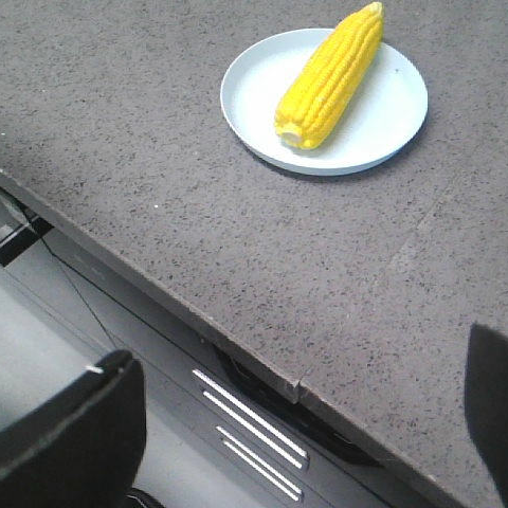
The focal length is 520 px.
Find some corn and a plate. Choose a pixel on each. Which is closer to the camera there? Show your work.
Corn: at (312, 106), depth ≈ 41.8 cm
Plate: at (384, 113), depth ≈ 47.8 cm
Depths: 41.8 < 47.8
Closer: corn
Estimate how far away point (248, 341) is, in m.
0.353
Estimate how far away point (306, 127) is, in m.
0.418
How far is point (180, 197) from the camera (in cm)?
42.1
